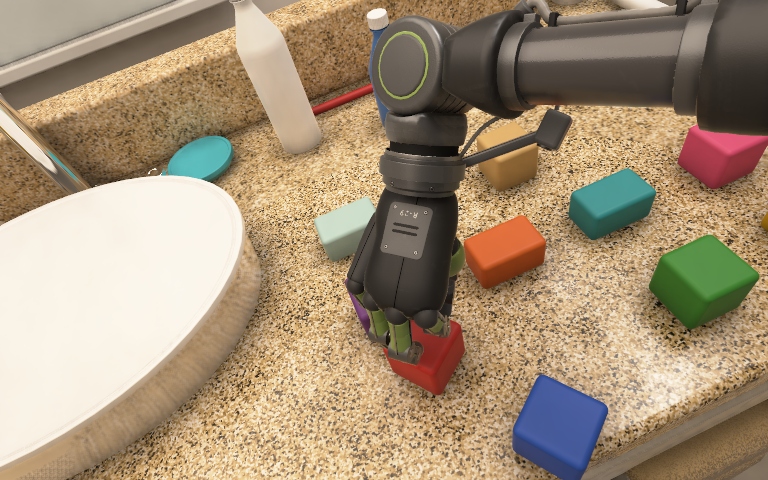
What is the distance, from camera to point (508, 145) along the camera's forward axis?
0.339m

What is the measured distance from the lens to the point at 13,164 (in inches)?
29.08

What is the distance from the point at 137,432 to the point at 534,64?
1.711 ft

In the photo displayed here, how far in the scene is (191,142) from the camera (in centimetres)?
81.3

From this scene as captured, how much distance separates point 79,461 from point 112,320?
0.475 ft

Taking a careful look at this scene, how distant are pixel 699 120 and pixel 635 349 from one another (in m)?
0.305

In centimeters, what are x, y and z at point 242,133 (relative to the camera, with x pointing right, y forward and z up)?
(-25.6, 83.8, 19.2)

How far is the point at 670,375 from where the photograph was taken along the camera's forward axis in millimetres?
436

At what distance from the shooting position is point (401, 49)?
30.6 centimetres

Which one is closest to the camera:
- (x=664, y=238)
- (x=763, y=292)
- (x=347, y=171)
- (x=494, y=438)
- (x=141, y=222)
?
(x=494, y=438)

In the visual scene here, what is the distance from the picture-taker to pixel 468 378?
1.556 feet

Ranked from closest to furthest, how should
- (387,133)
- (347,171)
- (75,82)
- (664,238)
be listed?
1. (387,133)
2. (664,238)
3. (347,171)
4. (75,82)

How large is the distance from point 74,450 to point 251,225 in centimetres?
33.9

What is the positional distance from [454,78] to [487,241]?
264 mm

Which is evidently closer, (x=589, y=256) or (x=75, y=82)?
(x=589, y=256)

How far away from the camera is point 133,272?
54.5 centimetres

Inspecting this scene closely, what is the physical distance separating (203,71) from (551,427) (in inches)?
27.74

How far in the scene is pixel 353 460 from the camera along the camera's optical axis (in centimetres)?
44.8

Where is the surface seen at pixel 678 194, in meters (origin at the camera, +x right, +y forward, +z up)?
(0.357, 0.561, 0.055)

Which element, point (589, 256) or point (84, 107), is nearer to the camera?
point (589, 256)

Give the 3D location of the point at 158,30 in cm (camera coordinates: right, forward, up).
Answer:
(-58.3, 119.9, 54.2)

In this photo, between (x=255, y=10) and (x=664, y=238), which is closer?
(x=664, y=238)

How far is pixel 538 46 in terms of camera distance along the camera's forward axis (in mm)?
262
